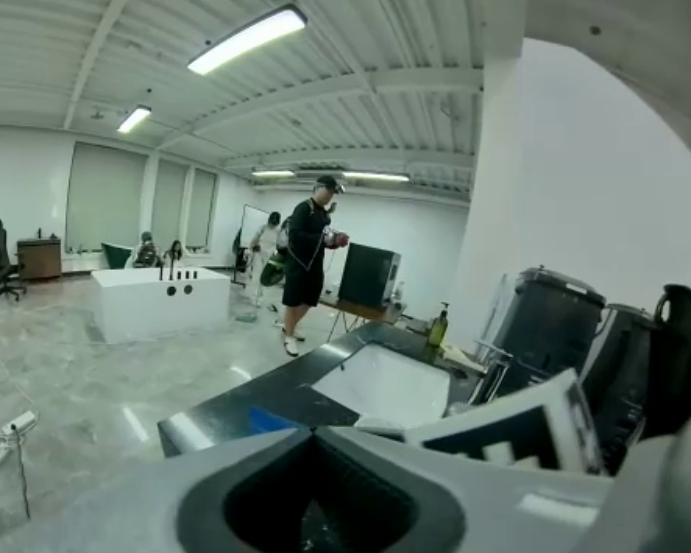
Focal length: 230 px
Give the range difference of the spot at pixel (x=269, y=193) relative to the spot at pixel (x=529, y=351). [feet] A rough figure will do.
14ft
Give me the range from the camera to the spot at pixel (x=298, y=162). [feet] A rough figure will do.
15ft
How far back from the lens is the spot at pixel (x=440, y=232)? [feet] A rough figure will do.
15ft
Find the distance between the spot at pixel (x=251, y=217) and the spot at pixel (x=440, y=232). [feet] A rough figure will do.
13ft
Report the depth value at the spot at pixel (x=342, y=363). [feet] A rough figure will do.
2ft
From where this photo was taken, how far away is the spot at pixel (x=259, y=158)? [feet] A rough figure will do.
16ft
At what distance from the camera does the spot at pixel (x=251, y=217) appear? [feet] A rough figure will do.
16ft
